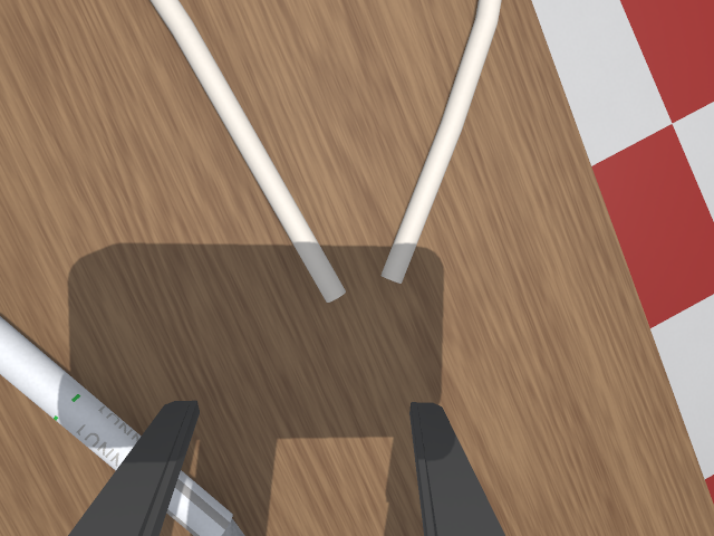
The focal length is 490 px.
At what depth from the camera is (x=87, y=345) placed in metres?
0.116

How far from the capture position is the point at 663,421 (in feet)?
0.426

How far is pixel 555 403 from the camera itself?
0.127 metres

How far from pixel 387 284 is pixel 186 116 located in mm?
62

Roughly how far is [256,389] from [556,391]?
7.7cm

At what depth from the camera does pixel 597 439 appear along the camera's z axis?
129 mm

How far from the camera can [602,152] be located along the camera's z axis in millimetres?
123

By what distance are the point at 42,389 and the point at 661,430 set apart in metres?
0.153

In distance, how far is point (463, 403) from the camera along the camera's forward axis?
0.125 metres

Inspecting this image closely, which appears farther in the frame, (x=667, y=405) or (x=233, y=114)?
(x=667, y=405)

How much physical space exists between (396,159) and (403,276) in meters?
0.029

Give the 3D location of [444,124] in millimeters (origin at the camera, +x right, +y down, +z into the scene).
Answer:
(21, -34, 114)

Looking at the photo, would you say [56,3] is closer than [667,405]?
Yes

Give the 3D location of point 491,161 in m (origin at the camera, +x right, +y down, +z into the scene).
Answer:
(0.033, -0.026, 0.120)

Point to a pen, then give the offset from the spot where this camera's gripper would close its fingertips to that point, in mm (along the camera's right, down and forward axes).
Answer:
(100, 428), offset (-46, 4, -1)

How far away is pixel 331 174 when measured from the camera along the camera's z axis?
4.62 inches

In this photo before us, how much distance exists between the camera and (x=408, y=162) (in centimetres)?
11.9
